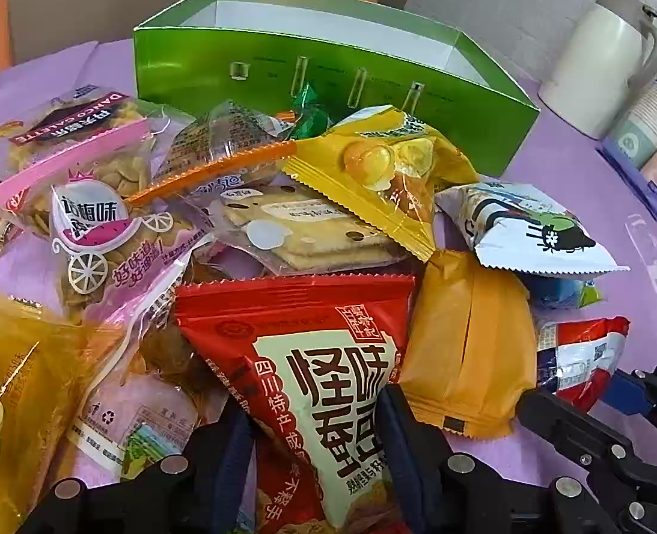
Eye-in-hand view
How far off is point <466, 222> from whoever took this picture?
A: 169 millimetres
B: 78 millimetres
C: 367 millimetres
A
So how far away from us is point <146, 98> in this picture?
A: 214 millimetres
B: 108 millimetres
A
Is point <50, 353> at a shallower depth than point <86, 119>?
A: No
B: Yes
B
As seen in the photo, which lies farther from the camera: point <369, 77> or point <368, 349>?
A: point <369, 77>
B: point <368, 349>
A
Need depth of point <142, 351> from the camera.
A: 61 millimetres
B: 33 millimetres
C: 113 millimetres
C
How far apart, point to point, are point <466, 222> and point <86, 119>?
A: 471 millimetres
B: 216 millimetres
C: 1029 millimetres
B
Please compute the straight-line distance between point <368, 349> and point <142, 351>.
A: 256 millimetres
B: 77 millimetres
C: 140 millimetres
B
